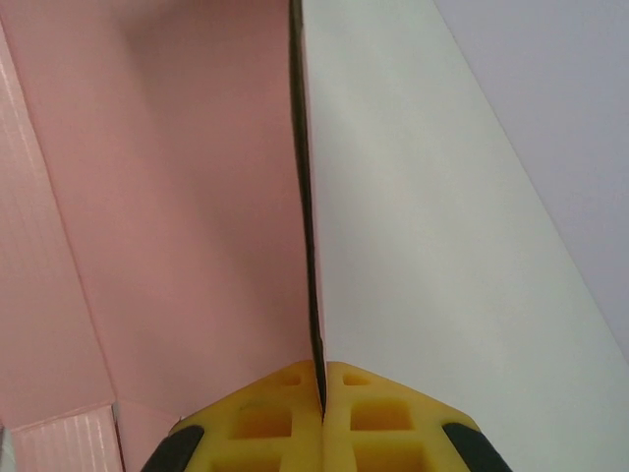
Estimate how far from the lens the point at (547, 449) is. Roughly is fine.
35cm

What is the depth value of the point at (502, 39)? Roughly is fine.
40cm

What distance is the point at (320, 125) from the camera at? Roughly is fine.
28cm

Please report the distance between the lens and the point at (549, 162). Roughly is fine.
43cm

